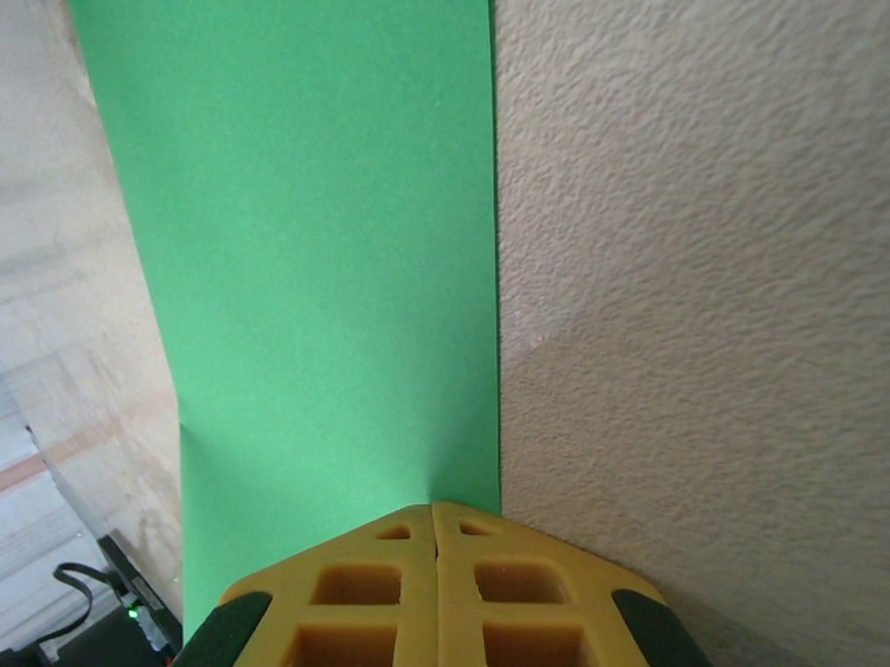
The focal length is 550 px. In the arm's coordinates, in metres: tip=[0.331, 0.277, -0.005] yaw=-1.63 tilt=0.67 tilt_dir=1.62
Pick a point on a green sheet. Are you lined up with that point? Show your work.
Green sheet: pixel (306, 252)
Going straight down, the gripper lands at: (445, 527)
Gap right in the image ~ -0.023 m
Gap up in the image ~ 0.047 m
Image right, in the arm's axes = (cos(yaw), sin(yaw)) = (cos(-1.63), sin(-1.63)) = (-0.059, -0.998)
Image up, in the arm's axes = (-sin(yaw), cos(yaw)) = (0.998, -0.059)
Move = gap right * image right + gap up * image up = -0.023 * (-0.059, -0.998) + 0.047 * (0.998, -0.059) = (0.048, 0.020) m
Goal = tip + move = (0.331, 0.277) + (0.048, 0.020) = (0.379, 0.297) m
Distance to move = sqrt(0.048**2 + 0.020**2) = 0.052 m
Lined up (within 0.02 m)? 0.052 >= 0.02, so no
